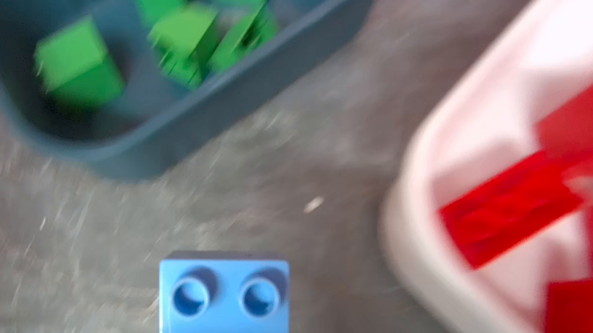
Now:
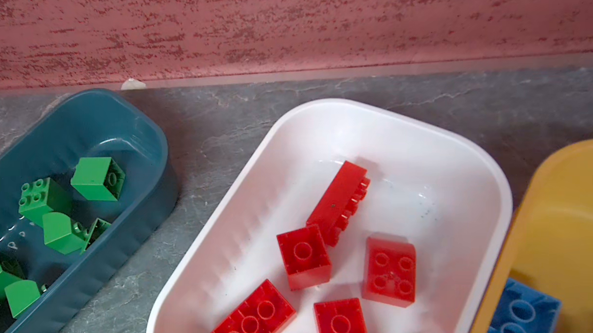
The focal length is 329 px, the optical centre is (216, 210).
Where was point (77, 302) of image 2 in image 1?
[217, 126]
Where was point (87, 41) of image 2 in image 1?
out of view
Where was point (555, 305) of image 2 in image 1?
out of view
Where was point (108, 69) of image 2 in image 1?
out of view
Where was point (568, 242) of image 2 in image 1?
out of view
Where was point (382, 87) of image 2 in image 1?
out of view
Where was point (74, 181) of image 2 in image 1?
out of view
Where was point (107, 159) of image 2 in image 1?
out of view
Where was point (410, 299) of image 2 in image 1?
out of view
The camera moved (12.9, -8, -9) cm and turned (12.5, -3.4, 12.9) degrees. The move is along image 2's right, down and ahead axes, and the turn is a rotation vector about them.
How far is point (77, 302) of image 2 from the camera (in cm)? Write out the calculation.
Same point in image 1: (217, 126)
Lens distortion: small
Corrected for the turn = (217, 126) rotated by (-12.5, 3.4, -12.9) degrees = (226, 199)
Shift in x = 226 - 77 = 149 px
Pixels from centre = 226 - 216 = 10 px
Depth = (focal length * move right - pixels from centre * move ahead) / shift = (329 * 12.9 - 10 * (-9)) / 149 = (4244.1 - (-90)) / 149 = 4334.1 / 149 = 29.1 cm
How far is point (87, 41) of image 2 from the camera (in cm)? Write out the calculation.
Same point in image 1: out of view, so can't triangulate
Depth by eye ≈ 41.9 cm
